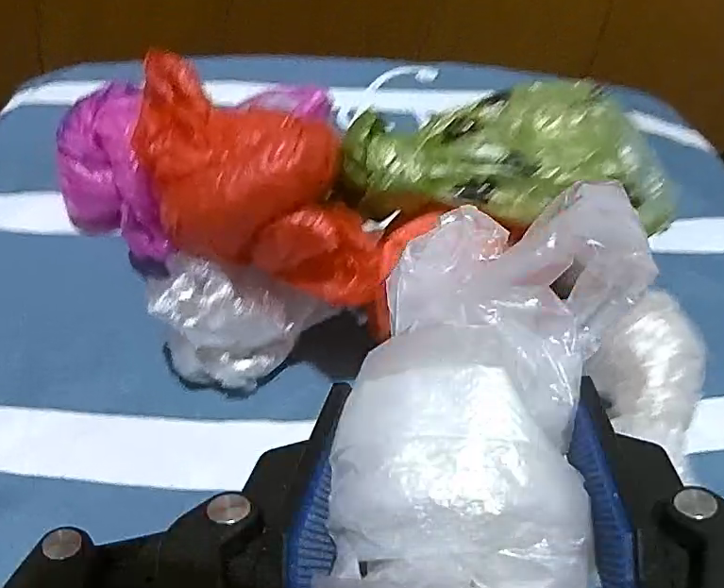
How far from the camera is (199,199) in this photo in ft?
0.61

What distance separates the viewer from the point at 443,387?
9.4cm

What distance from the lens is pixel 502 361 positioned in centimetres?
9.5

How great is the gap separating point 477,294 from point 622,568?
58 mm

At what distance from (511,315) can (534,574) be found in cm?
4.6

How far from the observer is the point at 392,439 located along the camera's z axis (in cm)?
9.1

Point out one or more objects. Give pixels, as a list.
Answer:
- crumpled clear plastic bag [456,465]

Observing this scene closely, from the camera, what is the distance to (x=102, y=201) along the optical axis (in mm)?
261

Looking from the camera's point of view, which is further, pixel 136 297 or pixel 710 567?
pixel 136 297

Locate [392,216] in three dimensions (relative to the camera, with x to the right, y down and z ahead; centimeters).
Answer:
(1.0, -2.7, 20.3)

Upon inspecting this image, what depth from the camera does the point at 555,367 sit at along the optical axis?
0.318 feet

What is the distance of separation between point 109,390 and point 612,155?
0.22m

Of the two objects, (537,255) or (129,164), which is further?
(129,164)

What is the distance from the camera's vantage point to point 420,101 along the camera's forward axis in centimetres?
39.4

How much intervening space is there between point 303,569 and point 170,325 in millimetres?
139

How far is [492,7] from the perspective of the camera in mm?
990

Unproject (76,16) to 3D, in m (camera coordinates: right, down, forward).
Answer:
(-0.556, -0.492, 0.903)

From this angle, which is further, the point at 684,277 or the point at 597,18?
the point at 597,18
